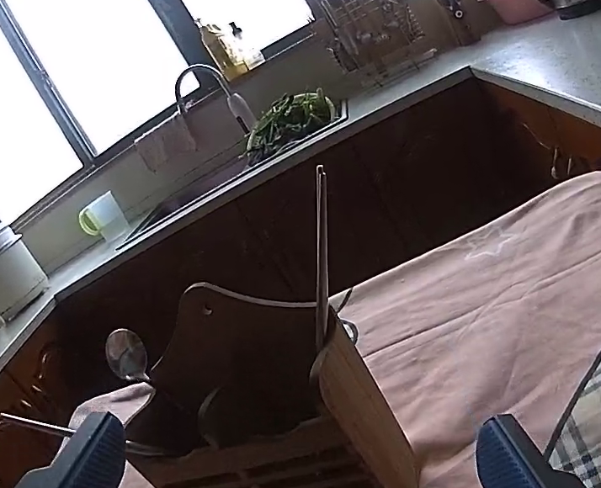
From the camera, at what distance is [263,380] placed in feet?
1.01

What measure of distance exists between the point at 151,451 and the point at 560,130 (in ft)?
2.58

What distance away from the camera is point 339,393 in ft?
0.85

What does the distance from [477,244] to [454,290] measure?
0.263 feet

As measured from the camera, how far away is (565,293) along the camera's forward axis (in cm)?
39.1

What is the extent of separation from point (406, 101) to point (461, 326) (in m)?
0.92

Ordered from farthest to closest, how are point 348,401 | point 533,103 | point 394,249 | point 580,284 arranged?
point 394,249 > point 533,103 > point 580,284 > point 348,401

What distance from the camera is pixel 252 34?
1900 millimetres

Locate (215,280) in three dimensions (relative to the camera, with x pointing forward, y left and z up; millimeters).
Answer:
(1477, 245, -104)

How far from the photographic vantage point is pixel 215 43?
1762mm

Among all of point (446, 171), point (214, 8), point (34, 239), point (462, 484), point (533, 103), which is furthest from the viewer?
point (34, 239)

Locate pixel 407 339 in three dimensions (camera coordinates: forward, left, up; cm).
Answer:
(46.7, -9.9, -8.7)

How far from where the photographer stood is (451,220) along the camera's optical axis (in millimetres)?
1351

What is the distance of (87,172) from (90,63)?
47.6cm

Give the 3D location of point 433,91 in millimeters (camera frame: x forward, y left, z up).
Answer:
(1218, -326, 380)

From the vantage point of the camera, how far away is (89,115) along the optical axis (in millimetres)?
2087

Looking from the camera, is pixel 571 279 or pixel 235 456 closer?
pixel 235 456

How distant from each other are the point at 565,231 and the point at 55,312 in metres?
1.51

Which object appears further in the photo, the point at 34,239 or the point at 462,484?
the point at 34,239

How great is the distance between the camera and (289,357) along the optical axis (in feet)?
0.99

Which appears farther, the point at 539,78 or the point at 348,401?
the point at 539,78

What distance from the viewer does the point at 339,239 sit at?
1.40 meters

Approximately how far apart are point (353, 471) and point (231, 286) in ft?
4.08
